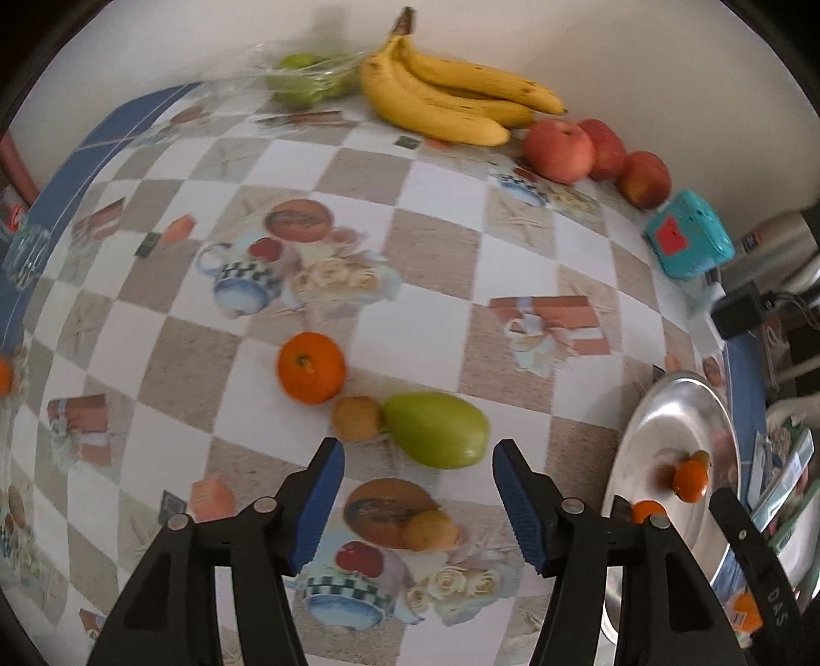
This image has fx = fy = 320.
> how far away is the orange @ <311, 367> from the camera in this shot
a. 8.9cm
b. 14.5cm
b. 14.5cm
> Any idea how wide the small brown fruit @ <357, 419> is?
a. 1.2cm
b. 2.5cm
b. 2.5cm
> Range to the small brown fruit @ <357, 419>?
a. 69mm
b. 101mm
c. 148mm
c. 148mm
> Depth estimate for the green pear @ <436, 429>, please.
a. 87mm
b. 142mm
b. 142mm
